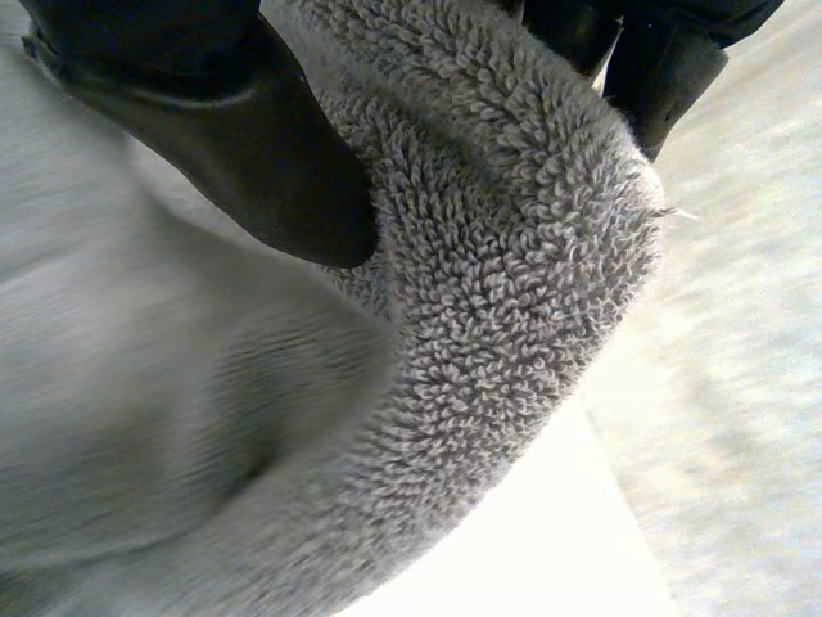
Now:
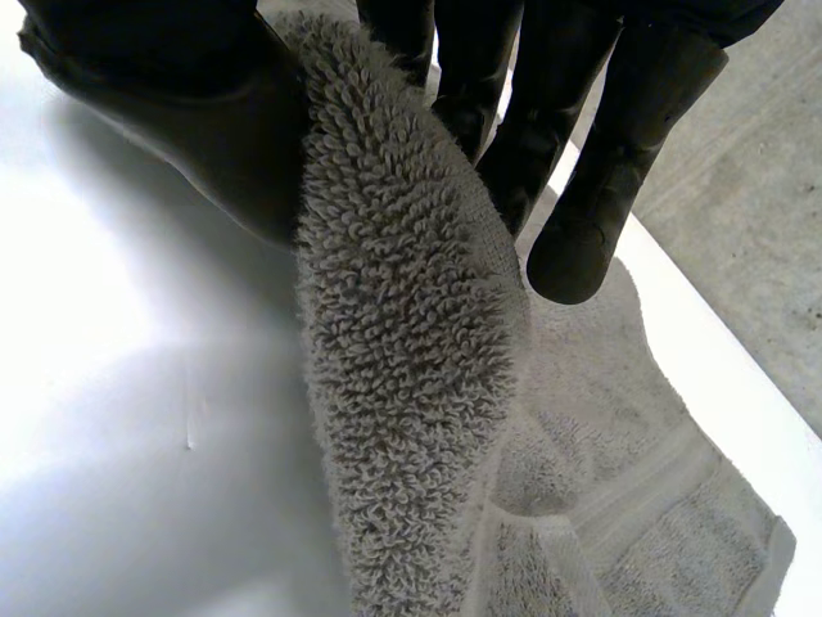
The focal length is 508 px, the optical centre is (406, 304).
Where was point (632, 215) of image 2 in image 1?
hidden
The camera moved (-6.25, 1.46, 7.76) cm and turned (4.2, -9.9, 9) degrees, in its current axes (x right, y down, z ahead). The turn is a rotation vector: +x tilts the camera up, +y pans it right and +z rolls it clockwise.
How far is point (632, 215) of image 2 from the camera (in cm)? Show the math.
Match in image 1: hidden, so can't triangulate
Depth ≈ 66.3 cm
